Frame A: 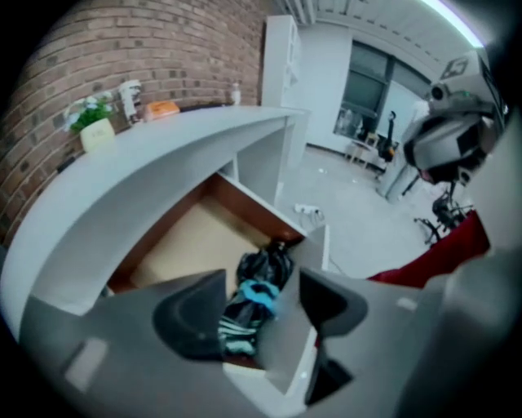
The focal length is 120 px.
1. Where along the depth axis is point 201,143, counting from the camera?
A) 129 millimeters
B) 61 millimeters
A
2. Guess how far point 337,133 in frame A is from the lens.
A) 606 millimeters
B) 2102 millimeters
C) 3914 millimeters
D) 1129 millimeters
B
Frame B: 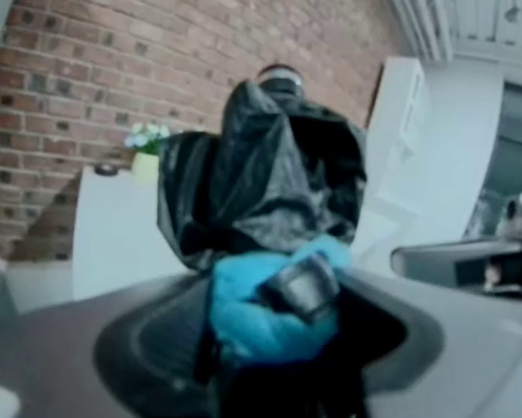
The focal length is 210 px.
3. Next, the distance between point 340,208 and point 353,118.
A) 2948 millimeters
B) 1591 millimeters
B
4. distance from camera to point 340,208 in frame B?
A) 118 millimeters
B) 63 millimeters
A
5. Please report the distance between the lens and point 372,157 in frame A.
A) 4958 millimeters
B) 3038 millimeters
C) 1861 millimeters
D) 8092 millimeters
C
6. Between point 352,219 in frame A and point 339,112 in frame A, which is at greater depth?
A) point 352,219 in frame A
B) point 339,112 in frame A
B
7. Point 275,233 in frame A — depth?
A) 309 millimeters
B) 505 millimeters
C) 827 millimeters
A
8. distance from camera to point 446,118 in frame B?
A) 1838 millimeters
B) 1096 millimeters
A
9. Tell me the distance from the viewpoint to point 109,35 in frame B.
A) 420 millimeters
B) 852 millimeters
A
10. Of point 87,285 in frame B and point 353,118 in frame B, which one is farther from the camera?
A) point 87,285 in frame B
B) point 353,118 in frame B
B
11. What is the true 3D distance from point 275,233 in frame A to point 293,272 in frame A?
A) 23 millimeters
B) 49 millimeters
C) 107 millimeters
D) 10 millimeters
C
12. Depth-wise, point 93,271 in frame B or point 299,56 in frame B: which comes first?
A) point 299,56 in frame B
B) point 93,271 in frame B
B
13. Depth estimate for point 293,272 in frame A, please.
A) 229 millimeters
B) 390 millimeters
A
